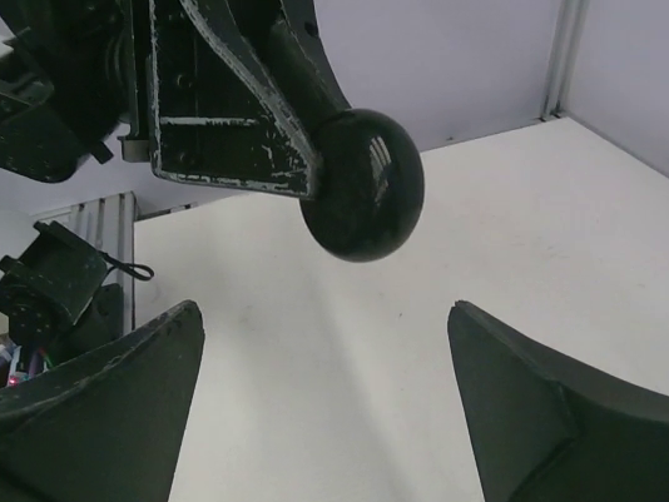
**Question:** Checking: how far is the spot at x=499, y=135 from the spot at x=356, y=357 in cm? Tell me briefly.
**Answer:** The distance is about 47.5 centimeters.

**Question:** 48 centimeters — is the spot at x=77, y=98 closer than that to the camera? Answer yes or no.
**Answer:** Yes

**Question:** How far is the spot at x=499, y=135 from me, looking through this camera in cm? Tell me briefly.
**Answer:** About 76.8 centimeters.

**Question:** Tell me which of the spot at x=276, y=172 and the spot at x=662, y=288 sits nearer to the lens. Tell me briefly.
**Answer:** The spot at x=276, y=172 is the nearer one.

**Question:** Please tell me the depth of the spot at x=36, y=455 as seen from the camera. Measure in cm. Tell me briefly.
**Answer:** The depth is 6.5 centimeters.

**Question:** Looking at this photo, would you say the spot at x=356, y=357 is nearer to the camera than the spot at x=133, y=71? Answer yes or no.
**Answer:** No

